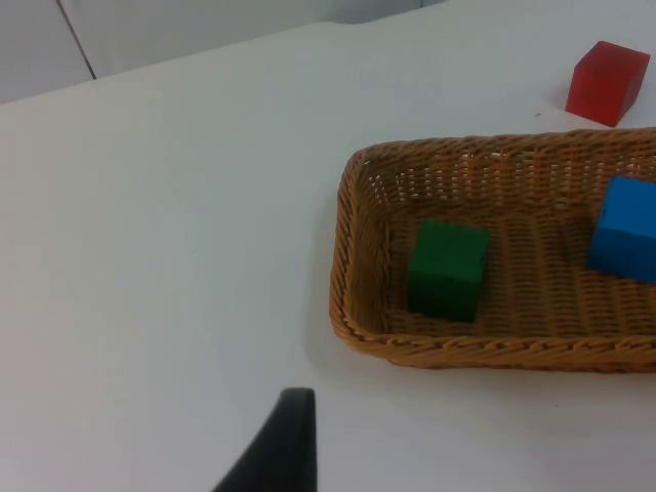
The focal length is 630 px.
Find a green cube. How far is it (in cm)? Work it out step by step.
Pixel: (448, 268)
Edge pixels: (438, 318), (454, 224)
Size in pixels = sqrt((454 - 438)^2 + (318 - 224)^2) = 95 px
True size ≈ 6.8 cm
Depth = focal length * true size / size in pixels = 630 * 6.8 / 95 = 45.1 cm
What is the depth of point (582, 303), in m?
0.453
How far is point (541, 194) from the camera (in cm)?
50.3
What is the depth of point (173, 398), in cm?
44.7
